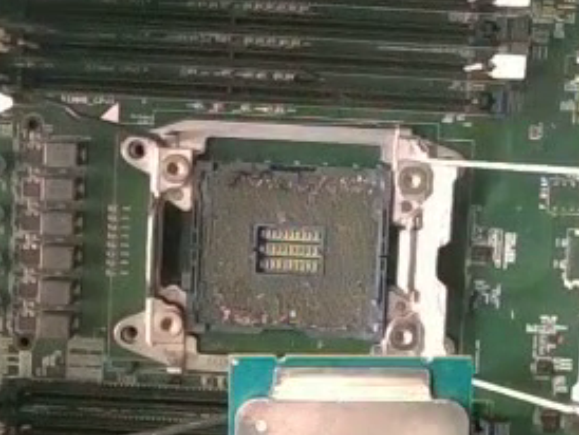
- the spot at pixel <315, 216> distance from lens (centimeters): 25.2
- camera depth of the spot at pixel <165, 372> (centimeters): 26.0
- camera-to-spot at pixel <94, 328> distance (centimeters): 26.0
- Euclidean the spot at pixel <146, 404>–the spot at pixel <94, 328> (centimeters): 2.8
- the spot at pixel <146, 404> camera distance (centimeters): 25.9
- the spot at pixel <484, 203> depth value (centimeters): 25.5
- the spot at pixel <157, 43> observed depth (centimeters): 25.1
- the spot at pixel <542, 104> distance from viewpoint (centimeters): 25.2
